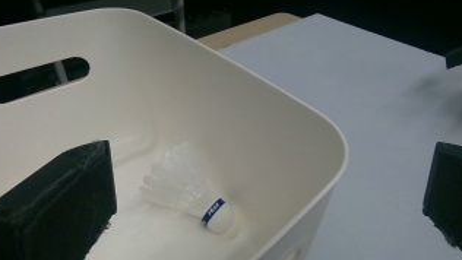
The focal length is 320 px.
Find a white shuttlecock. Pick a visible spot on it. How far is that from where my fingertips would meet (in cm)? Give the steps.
Where the fingertips would meet: pixel (270, 149), depth: about 11.2 cm
White shuttlecock: pixel (187, 193), depth: about 28.1 cm
Ahead = object depth - fingertip depth = 28.1 - 11.2 = 16.9 cm
Right of the fingertips: about -5.7 cm
Down from the fingertips: about 4.9 cm
Straight-line distance = sqrt(ahead^2 + right^2 + down^2) = sqrt(16.9^2 + (-5.7)^2 + 4.9^2) = 18.5 cm
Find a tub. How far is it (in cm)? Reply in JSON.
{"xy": [282, 110], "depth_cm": 19.2}
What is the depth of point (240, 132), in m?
0.24
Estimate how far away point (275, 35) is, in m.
0.63
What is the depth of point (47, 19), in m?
0.26
